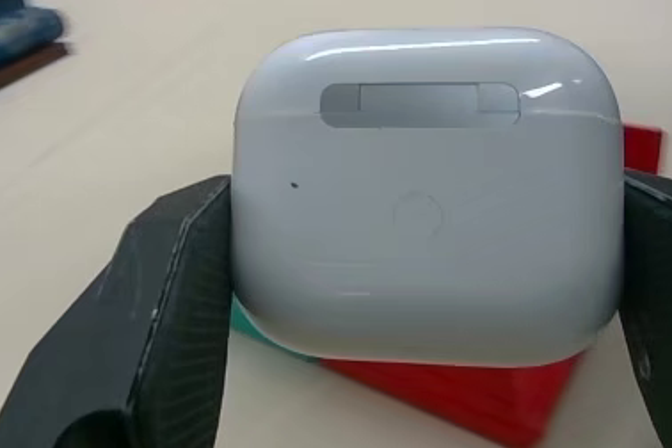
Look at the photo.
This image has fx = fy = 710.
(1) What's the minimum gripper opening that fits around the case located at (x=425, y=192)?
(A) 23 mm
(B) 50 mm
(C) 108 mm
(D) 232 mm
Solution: B
